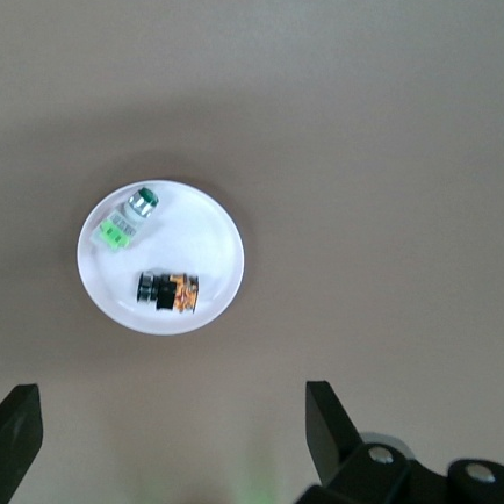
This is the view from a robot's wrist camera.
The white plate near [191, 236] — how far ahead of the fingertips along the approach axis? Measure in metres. About 0.34 metres
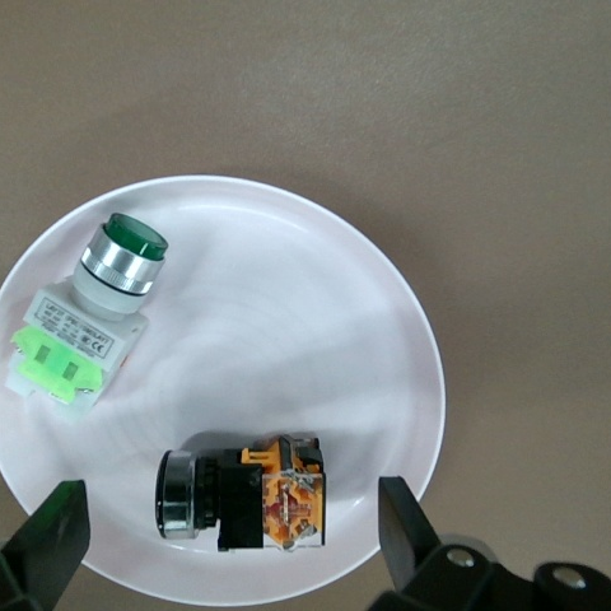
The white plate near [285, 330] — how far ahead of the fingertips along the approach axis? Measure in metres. About 0.04 metres
